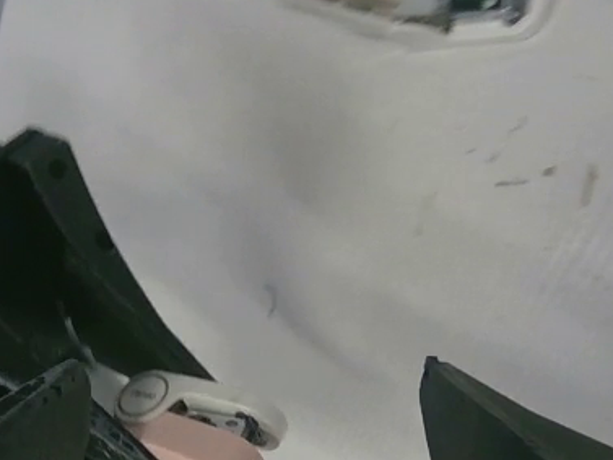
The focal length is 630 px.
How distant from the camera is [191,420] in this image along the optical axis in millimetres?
216

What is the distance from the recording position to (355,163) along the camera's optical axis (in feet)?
1.043

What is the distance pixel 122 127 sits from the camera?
1.525ft

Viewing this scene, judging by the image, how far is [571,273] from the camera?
24.4 cm

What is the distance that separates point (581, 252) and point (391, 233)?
8.5 centimetres

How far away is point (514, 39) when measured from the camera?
272mm

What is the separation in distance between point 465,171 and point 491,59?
47 millimetres

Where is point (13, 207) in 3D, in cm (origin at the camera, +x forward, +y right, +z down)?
(22.2, -10.5, -0.8)

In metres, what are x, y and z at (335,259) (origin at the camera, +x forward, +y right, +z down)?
(0.319, 0.014, 0.015)

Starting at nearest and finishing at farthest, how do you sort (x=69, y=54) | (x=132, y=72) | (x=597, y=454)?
(x=597, y=454), (x=132, y=72), (x=69, y=54)

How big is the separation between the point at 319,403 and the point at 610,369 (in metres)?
0.138

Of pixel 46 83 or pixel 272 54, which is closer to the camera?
pixel 272 54

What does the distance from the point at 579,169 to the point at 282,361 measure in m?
0.171

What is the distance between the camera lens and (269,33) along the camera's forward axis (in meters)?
0.371

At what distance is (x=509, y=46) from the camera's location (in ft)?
0.895

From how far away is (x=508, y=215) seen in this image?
263mm

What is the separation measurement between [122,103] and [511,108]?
0.981ft

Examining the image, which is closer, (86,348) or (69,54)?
(86,348)

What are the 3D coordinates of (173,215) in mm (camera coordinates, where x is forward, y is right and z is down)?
(412, -88, -9)

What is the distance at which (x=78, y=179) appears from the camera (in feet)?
0.750

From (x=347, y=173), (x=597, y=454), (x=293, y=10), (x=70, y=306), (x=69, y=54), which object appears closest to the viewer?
(x=597, y=454)

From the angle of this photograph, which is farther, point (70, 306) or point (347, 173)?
point (347, 173)

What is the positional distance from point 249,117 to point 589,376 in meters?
0.228
